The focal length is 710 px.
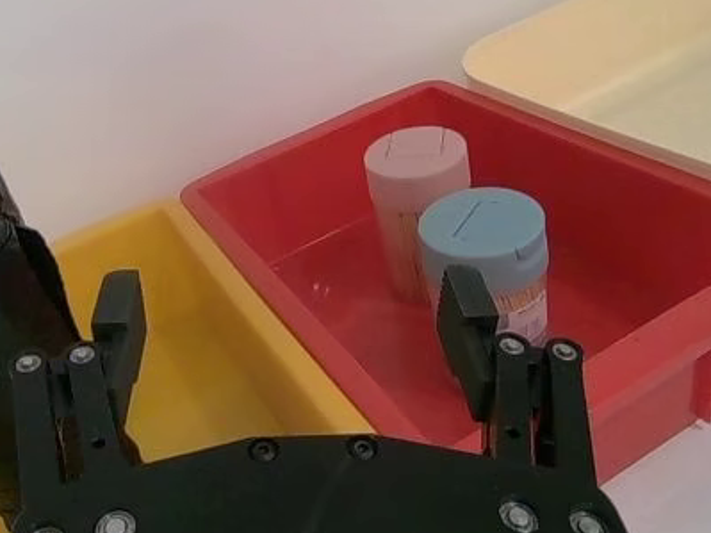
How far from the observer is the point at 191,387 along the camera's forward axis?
35.3 cm

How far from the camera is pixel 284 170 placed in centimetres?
40.7

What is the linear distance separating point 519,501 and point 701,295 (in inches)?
6.72

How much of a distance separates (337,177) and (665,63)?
0.286m

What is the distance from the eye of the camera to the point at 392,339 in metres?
0.357

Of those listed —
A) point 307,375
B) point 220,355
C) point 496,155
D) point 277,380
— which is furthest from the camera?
point 496,155

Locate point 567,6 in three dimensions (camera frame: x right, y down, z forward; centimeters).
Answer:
(14.5, -17.9, 48.7)

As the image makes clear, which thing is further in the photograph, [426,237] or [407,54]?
[407,54]

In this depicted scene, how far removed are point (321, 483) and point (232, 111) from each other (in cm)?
38.6

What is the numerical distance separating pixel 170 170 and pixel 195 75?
64 mm

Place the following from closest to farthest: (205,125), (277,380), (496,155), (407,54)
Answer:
(277,380), (496,155), (205,125), (407,54)

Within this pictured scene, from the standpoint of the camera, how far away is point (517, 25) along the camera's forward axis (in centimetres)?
47.1

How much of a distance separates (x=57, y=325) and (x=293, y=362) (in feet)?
0.292

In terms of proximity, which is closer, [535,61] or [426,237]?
[426,237]

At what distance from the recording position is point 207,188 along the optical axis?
0.385 meters

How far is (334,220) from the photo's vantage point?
441 millimetres

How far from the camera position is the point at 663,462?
28.0 cm

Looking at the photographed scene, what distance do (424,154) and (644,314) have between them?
0.125m

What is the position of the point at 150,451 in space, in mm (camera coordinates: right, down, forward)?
(-96, 86, 324)

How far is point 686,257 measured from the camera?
0.315 meters

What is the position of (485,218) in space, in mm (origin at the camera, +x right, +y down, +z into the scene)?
(51, -20, 287)

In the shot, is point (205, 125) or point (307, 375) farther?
point (205, 125)

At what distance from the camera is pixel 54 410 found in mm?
135
